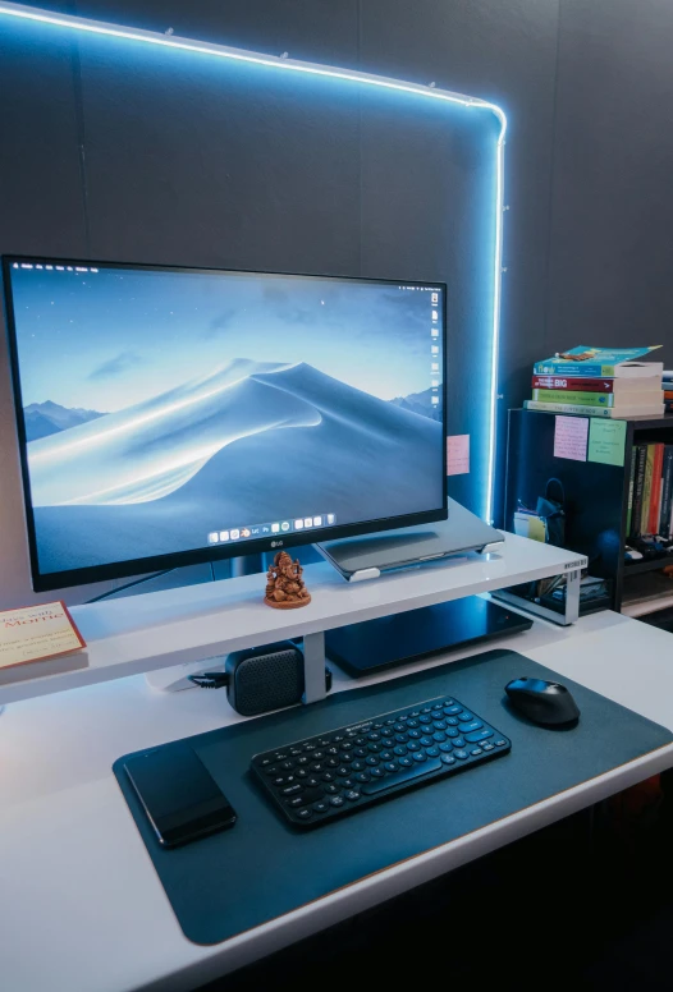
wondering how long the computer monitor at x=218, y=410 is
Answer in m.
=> about 0.521 metres
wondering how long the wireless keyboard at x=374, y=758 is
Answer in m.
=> about 0.253 metres
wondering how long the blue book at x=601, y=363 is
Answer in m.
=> about 0.212 metres
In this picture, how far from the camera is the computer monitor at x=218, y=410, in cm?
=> about 100.2 centimetres
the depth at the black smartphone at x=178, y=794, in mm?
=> about 834 millimetres
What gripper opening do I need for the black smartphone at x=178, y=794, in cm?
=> about 7.9 centimetres
